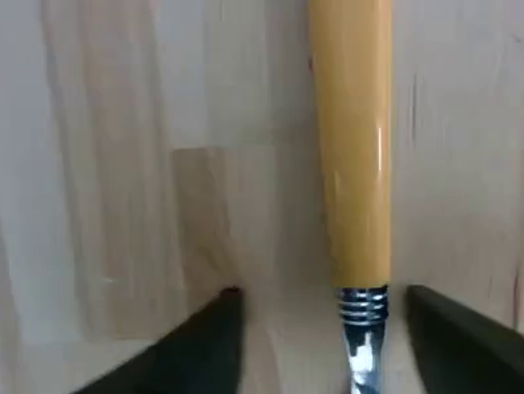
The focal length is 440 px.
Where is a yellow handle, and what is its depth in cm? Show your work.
Pixel: (351, 21)
Edges: (321, 143), (389, 143)
Apparent size = 389 - 321 = 68 px
True size ≈ 1.4 cm
Depth = focal length * true size / apparent size = 440 * 1.4 / 68 = 9.1 cm
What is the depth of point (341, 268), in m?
0.094
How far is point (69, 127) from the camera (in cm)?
9.5
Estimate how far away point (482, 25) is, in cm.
9.1
